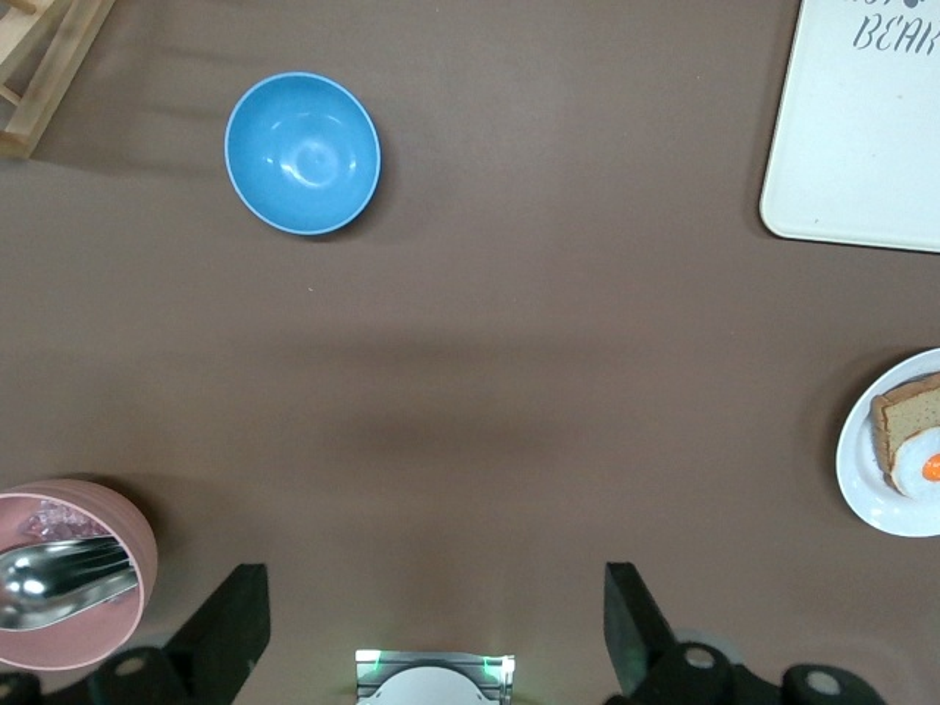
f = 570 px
Q1. Moving the blue bowl at (x=301, y=140) away from the photo's centre by pushing: which side is the pusher on, right or left?
A1. right

Q2. Is a right pan the correct fix for the round white plate at (x=892, y=513) being off-centre?
A2. yes

